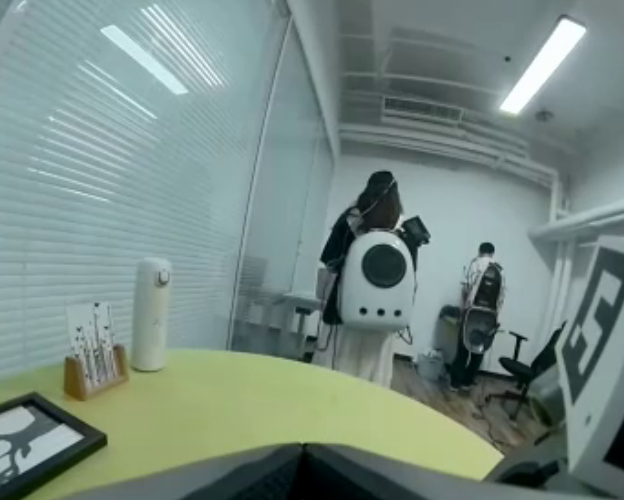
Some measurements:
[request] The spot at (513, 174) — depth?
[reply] 327.1 cm
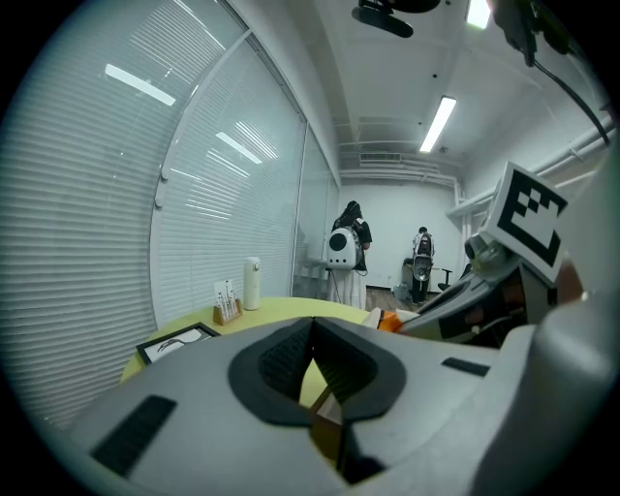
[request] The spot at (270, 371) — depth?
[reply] 5.6 cm
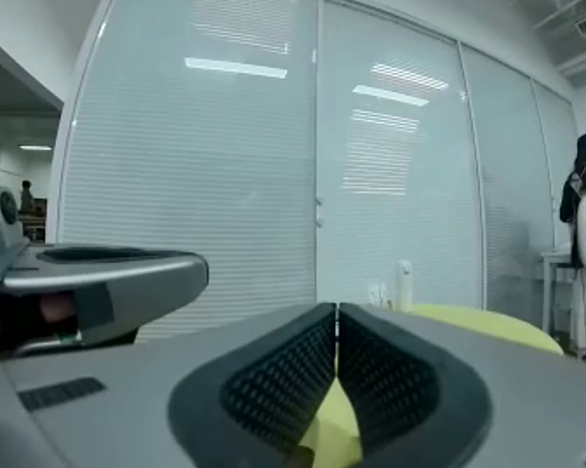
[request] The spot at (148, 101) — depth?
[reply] 93.9 cm
